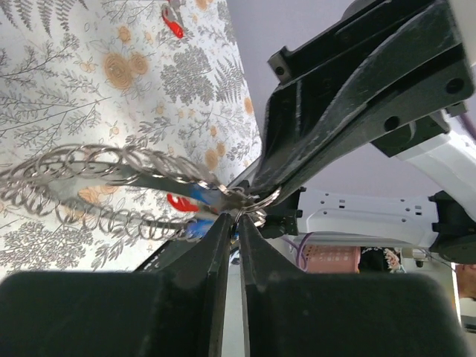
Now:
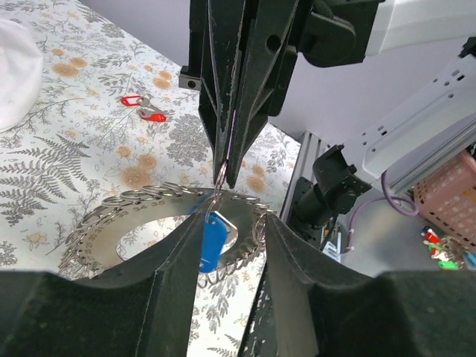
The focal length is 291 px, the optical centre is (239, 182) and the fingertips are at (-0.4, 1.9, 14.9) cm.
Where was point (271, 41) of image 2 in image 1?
[391, 121]
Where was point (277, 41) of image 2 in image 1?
[395, 124]
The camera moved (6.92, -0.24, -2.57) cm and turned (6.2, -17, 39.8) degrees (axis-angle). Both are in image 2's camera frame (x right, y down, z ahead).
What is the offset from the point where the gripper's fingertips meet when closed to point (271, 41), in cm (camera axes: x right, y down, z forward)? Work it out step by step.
Match in image 1: (391, 121)
Lens distortion: small
With the camera's turn undone = (391, 121) rotated by (-6.2, 17, -39.8) degrees = (425, 16)
Parallax in x = 425 - 271 = 154 px
Pixels from centre = 425 - 239 = 186 px
Depth = (focal length * move right - pixels from centre * move ahead) / parallax = (291 * 6.92 - 186 * (-2.57)) / 154 = (2013.72 - (-478.02)) / 154 = 2491.74 / 154 = 16.2 cm
Right of the camera = (x - centre x) * depth / focal length = (271 - 239) * 16.2 / 291 = 1.8 cm
Down from the camera = (y - centre y) * depth / focal length = (41 - 182) * 16.2 / 291 = -7.8 cm
From the fingertips = (right, down, depth) - fingertips = (1.8, -7.8, 16.2) - (-0.4, 1.9, 14.9) = (2.2, -9.7, 1.3) cm
If I closed now, would that point be between the fingertips? no
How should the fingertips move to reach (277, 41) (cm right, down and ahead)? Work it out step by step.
Match in image 1: (395, 124)
Lens distortion: small
With the camera's turn undone = (395, 124) rotated by (-6.2, 17, -39.8) degrees = (431, 15)
Parallax in x = 431 - 277 = 154 px
Pixels from centre = 431 - 239 = 192 px
Depth = (focal length * move right - pixels from centre * move ahead) / parallax = (291 * 6.92 - 192 * (-2.57)) / 154 = (2013.72 - (-493.44)) / 154 = 2507.16 / 154 = 16.3 cm
Right of the camera = (x - centre x) * depth / focal length = (277 - 239) * 16.3 / 291 = 2.1 cm
Down from the camera = (y - centre y) * depth / focal length = (41 - 182) * 16.3 / 291 = -7.9 cm
From the fingertips = (right, down, depth) - fingertips = (2.1, -7.9, 16.3) - (-0.4, 1.9, 14.9) = (2.5, -9.8, 1.4) cm
If I closed now, would that point be between the fingertips? no
